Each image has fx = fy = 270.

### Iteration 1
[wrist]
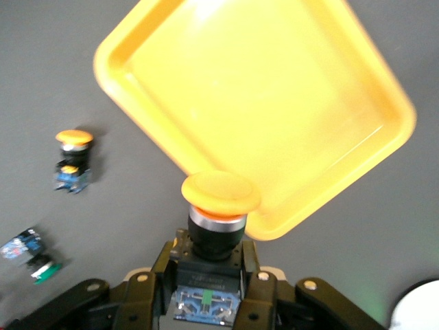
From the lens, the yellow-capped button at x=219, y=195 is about 131 mm away.
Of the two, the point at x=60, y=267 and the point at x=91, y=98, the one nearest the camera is the point at x=91, y=98.
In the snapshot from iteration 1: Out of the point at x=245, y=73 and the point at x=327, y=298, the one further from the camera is the point at x=245, y=73.
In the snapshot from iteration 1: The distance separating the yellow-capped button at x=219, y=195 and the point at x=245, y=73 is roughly 244 mm.

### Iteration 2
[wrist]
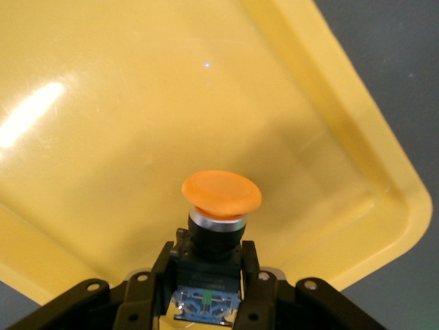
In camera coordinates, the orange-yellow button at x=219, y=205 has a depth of 125 mm.
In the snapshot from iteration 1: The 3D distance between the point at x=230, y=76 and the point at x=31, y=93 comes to 260 mm.
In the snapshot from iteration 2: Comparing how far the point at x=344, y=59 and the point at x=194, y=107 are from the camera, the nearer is the point at x=344, y=59.

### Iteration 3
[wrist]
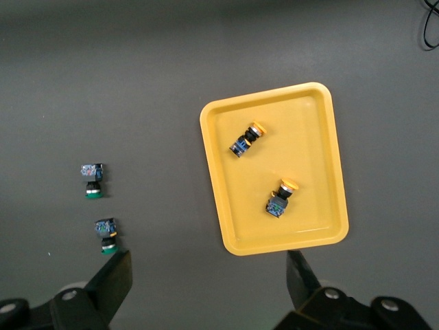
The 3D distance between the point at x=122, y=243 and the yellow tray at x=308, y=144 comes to 490 mm.
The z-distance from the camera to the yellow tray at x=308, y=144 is 558 mm.
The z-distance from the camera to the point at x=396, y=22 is 513 mm.
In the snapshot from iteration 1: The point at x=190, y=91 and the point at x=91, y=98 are 130 mm apart.
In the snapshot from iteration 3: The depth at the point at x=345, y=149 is 554 mm.
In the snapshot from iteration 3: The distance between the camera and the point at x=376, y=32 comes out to 519 mm.
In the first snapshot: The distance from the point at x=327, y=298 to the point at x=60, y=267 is 457 mm.
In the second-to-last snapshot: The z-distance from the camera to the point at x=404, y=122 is 185 mm.
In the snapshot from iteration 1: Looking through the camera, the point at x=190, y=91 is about 340 mm away.
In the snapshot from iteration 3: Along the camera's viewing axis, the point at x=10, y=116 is 629 mm out.
